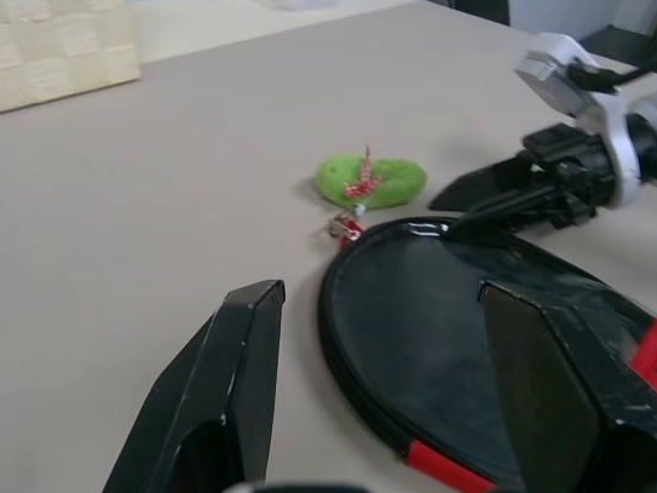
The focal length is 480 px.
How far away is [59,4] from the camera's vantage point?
408mm

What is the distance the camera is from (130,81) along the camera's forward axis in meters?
0.49

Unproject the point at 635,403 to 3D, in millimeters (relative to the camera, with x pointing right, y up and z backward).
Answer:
(41, -21, -63)

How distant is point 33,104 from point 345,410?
397 mm

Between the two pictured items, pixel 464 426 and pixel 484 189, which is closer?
pixel 464 426

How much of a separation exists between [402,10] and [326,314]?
0.73m

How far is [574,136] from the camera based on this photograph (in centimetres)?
28.7

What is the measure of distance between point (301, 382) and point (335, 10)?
2.293 feet

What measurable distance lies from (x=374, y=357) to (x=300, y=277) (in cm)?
8.2

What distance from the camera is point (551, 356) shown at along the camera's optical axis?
7.3 centimetres

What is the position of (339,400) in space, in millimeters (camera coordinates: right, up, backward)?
(5, -74, -228)

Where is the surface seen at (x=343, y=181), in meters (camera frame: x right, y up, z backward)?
(0.010, 0.045, -0.332)

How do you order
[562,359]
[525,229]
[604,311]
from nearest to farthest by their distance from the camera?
[562,359] < [604,311] < [525,229]

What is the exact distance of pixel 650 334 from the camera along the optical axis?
23.8 centimetres

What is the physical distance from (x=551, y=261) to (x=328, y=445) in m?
0.18

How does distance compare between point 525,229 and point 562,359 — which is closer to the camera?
point 562,359

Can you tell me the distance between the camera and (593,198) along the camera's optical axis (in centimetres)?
28.8

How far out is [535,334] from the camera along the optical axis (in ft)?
0.26

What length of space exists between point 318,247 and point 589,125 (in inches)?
7.21

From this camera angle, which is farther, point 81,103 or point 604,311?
point 81,103

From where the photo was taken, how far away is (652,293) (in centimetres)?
30.7

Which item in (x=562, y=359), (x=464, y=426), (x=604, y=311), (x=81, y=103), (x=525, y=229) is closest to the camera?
(x=562, y=359)

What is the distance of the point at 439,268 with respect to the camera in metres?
0.29
